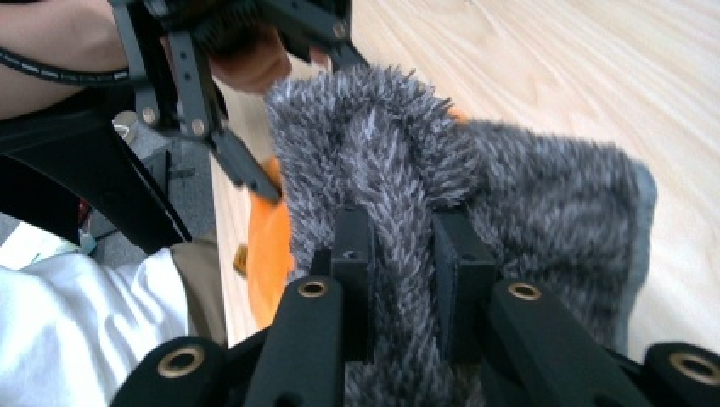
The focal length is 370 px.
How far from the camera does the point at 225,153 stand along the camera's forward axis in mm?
155

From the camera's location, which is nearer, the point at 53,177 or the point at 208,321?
the point at 208,321

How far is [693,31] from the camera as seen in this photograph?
24.3 cm

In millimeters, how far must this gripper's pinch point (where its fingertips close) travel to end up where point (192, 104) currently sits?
104

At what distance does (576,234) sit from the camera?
8.7 centimetres

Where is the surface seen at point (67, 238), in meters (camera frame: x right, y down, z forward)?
(-0.871, 0.102, 1.090)

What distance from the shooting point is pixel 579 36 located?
26.8 cm

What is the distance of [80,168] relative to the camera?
396 millimetres

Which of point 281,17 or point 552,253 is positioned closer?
point 552,253

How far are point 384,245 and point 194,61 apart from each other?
127mm

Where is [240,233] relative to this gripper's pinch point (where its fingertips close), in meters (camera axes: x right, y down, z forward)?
(-0.090, 0.011, 0.138)

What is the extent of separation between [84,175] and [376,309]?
0.449 metres

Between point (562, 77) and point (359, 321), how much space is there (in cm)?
25.0

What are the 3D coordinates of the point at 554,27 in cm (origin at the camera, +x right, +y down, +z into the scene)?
(14.9, -13.5, 28.0)

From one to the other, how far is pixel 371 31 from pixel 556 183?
0.300 metres

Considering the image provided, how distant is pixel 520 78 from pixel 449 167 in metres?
0.214

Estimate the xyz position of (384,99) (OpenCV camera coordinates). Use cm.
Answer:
(0.6, -2.5, 8.6)

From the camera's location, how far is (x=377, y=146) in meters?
0.085

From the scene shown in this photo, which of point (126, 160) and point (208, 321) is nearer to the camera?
point (208, 321)

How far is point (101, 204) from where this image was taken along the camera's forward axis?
45.1 centimetres

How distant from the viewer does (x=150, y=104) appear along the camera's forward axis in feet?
0.506

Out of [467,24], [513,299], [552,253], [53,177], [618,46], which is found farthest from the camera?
[53,177]

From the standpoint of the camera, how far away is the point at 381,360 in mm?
82

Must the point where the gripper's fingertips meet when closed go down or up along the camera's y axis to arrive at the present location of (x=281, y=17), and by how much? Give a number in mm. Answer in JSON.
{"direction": "up", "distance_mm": 93}

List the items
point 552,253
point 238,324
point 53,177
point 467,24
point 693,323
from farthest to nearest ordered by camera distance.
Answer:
point 53,177
point 467,24
point 238,324
point 693,323
point 552,253

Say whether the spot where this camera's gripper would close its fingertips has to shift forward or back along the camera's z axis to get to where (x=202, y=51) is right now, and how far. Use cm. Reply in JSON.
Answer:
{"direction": "forward", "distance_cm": 5.6}

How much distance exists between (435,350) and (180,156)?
5.108 feet
